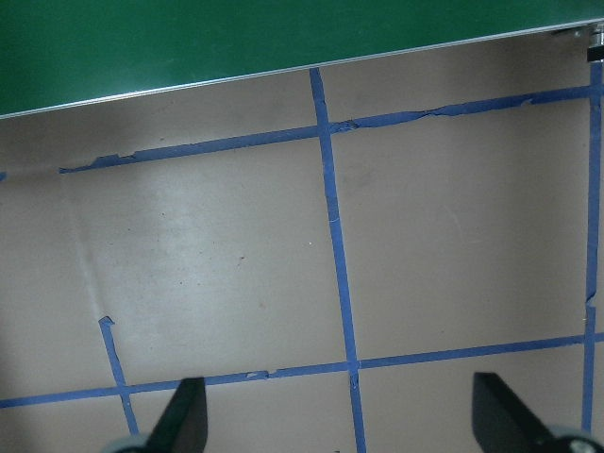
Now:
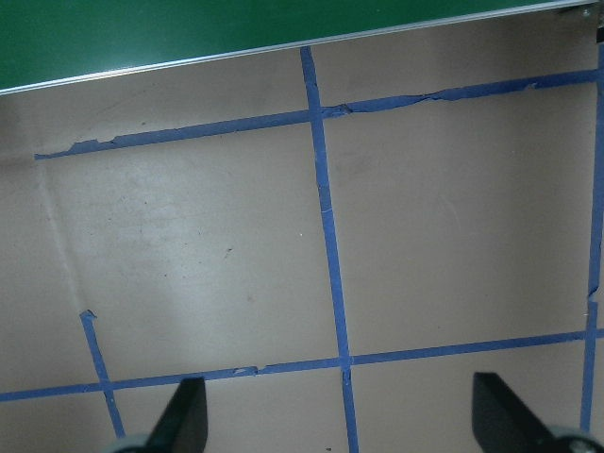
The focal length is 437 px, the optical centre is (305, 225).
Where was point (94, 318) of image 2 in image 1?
[112, 324]
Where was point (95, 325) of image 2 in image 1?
[113, 330]
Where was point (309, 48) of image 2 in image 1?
[317, 69]
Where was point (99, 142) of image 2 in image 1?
[120, 156]
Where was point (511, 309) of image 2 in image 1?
[512, 314]
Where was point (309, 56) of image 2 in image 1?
[317, 76]
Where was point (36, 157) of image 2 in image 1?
[60, 170]
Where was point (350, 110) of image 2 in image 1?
[356, 126]
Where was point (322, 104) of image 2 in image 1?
[330, 120]
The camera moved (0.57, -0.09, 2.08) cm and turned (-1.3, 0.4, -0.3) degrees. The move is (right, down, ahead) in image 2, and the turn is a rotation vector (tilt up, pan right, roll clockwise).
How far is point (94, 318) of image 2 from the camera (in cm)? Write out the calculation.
Match in image 1: (112, 324)
Lens distortion: small
With the camera's turn undone = (112, 324) rotated by (1.3, -0.4, 0.3) degrees = (109, 313)
Parallax in x = 109 - 94 = 15 px
Pixels from centre = 109 - 305 = -196 px
Depth = (focal length * move right - pixels from centre * move ahead) / parallax = (437 * 0.57 - (-196) * 2.08) / 15 = (249.09 - (-407.68)) / 15 = 656.77 / 15 = 43.8 cm
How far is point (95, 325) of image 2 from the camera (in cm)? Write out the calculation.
Match in image 1: (113, 330)
Lens distortion: small
With the camera's turn undone = (113, 330) rotated by (1.3, -0.4, 0.3) degrees = (110, 319)
Parallax in x = 110 - 95 = 15 px
Pixels from centre = 110 - 305 = -195 px
Depth = (focal length * move right - pixels from centre * move ahead) / parallax = (437 * 0.57 - (-195) * 2.08) / 15 = (249.09 - (-405.6)) / 15 = 654.69 / 15 = 43.6 cm
